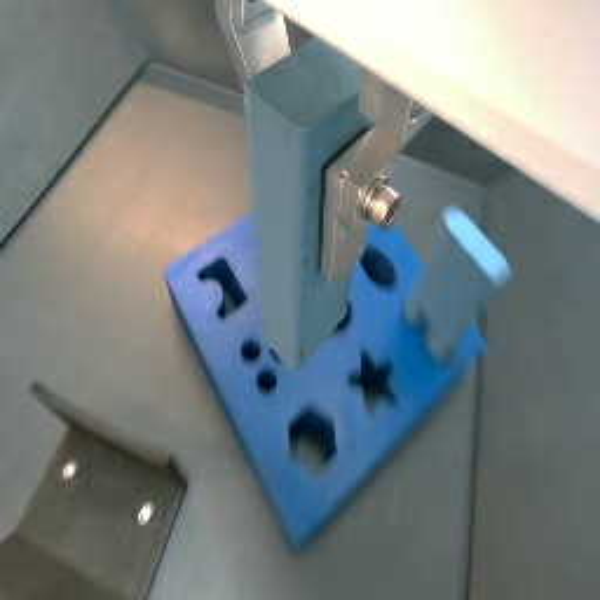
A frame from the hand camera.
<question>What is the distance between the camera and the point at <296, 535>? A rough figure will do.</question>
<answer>~0.27 meters</answer>
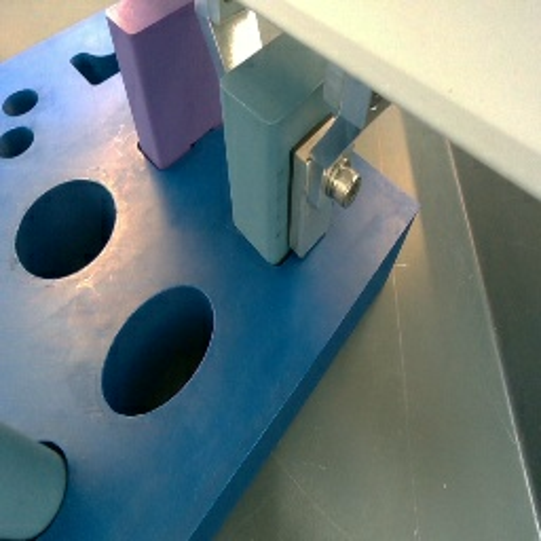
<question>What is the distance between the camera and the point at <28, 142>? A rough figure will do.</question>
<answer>~0.20 meters</answer>
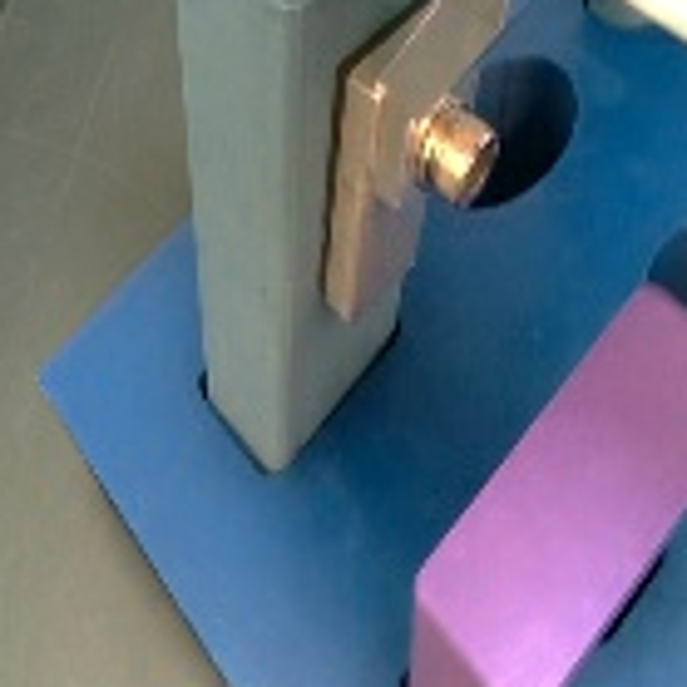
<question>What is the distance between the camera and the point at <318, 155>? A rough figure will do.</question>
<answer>~0.12 meters</answer>
